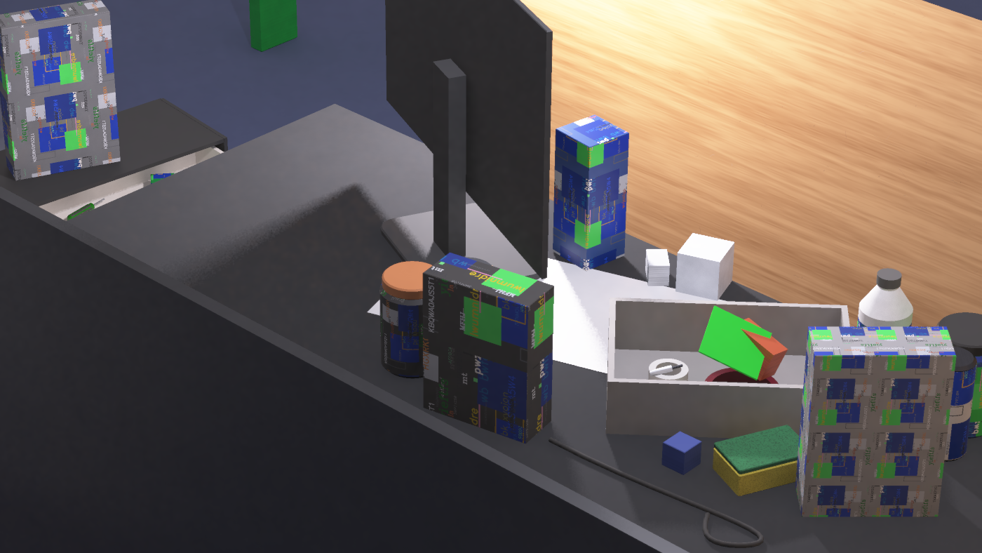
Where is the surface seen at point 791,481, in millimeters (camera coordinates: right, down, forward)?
(355, 242, 3031)

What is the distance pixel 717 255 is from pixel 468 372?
1.492ft

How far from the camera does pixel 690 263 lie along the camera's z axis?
339.0cm

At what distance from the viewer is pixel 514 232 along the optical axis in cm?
329.2

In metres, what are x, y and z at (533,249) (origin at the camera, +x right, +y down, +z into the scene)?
(0.054, -0.034, 3.241)

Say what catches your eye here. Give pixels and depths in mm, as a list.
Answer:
- block [705, 267]: 3383 mm
- plug [663, 370]: 3191 mm

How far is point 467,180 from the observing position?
342.0cm

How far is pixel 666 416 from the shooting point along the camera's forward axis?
310.5 centimetres

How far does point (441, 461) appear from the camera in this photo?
2.89m

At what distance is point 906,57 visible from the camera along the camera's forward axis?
140.18 inches

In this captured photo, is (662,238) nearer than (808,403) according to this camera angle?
No

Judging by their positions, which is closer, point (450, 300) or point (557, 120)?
point (450, 300)

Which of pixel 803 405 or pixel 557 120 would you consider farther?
pixel 557 120

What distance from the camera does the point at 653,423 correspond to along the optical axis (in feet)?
10.21

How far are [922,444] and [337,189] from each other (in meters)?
1.07

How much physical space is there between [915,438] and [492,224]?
32.91 inches

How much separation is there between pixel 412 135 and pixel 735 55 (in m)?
2.06

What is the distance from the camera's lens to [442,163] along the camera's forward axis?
134.58 inches
